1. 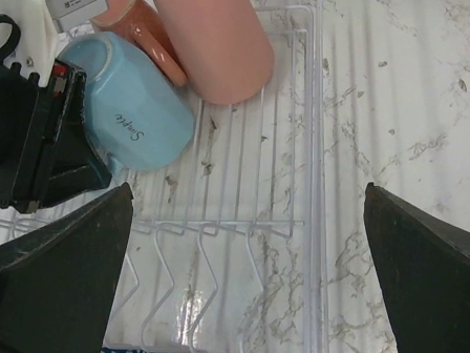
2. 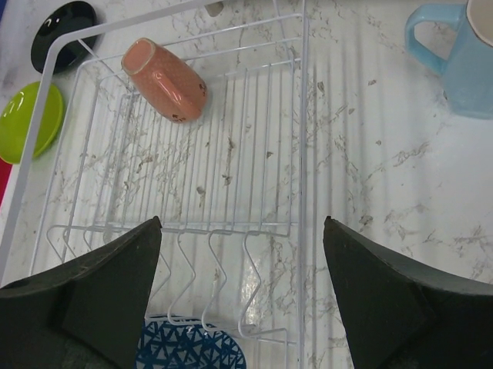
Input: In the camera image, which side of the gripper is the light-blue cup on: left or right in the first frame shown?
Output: Left.
